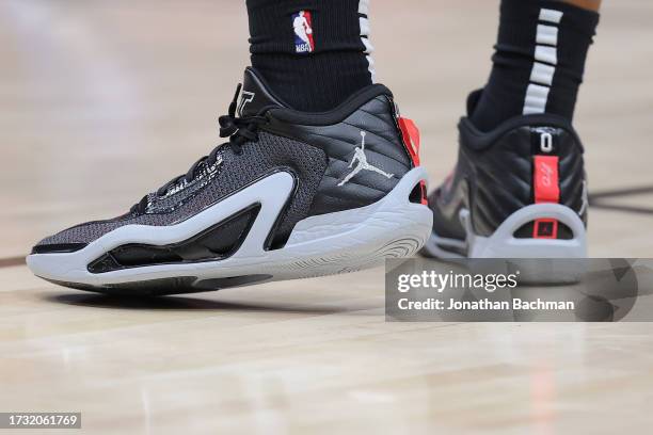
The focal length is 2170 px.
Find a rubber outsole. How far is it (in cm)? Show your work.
Pixel: (251, 257)
Opposite edges: (36, 273), (430, 219)
Span in the image = sqrt((430 - 36)^2 + (273 - 219)^2) = 398 px
Real span ≈ 31.6 cm
Depth = focal length * real span / span in the image = 2170 * 31.6 / 398 = 172.3 cm
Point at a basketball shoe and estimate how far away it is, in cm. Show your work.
Pixel: (264, 203)
Opposite edges: (36, 273), (417, 158)
Span in the image = sqrt((417 - 36)^2 + (273 - 158)^2) = 398 px
Real span ≈ 31.8 cm
Depth = focal length * real span / span in the image = 2170 * 31.8 / 398 = 173.4 cm
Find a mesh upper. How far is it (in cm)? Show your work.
Pixel: (220, 188)
Opposite edges: (38, 243), (324, 156)
Span in the image = sqrt((324 - 38)^2 + (243 - 156)^2) = 299 px
Real span ≈ 24.1 cm
Depth = focal length * real span / span in the image = 2170 * 24.1 / 299 = 174.9 cm
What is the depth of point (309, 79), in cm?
175.1
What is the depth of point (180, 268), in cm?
173.9
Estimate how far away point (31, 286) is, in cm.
184.9
